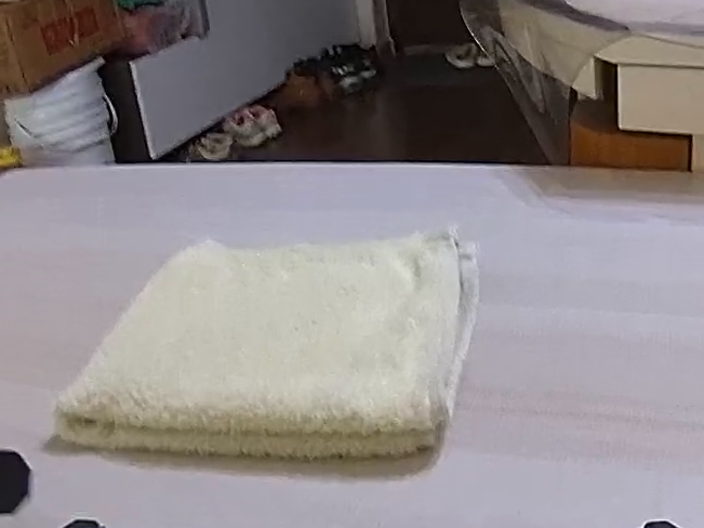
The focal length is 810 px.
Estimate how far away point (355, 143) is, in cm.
251.3
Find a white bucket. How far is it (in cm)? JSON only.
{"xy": [62, 126], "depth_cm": 197.4}
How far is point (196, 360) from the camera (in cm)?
30.0
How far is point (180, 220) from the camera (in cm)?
47.6
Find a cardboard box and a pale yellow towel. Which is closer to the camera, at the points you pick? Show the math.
Cardboard box: pixel (20, 47), depth ≈ 181.1 cm
Pale yellow towel: pixel (296, 350), depth ≈ 30.5 cm
Depths: 30.5 < 181.1
Closer: pale yellow towel
